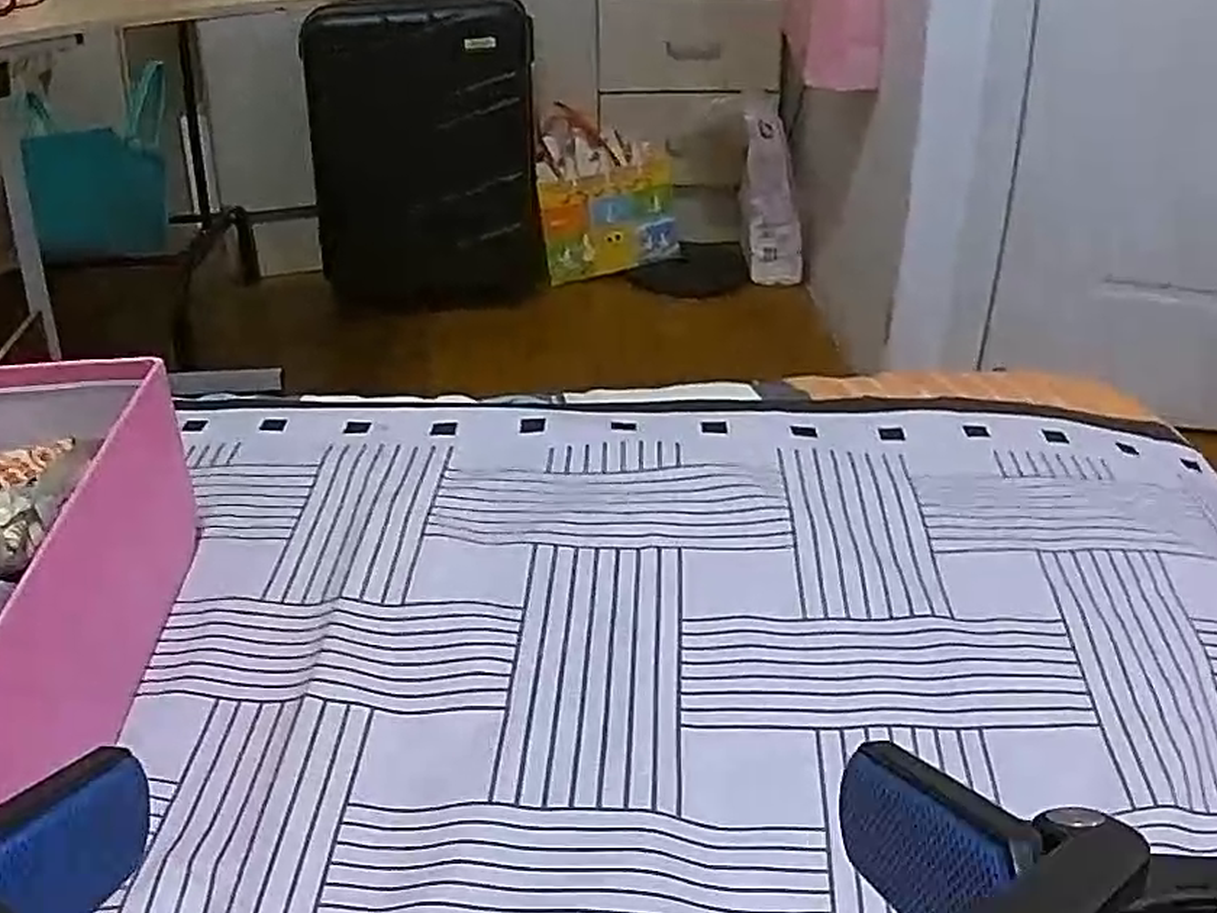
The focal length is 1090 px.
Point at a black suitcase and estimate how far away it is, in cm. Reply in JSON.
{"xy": [415, 71], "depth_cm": 151.5}
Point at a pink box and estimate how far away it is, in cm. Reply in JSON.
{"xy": [44, 693], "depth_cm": 38.8}
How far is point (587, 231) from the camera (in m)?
1.80
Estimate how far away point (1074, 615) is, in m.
0.47
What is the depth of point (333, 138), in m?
1.57
